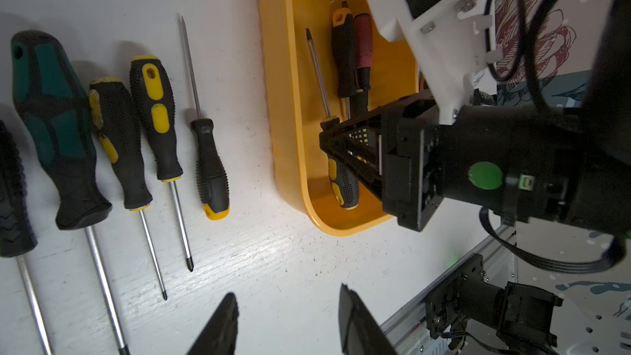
distance from fingertips to the black-handled screwdriver @ [13, 232] (mm)	163
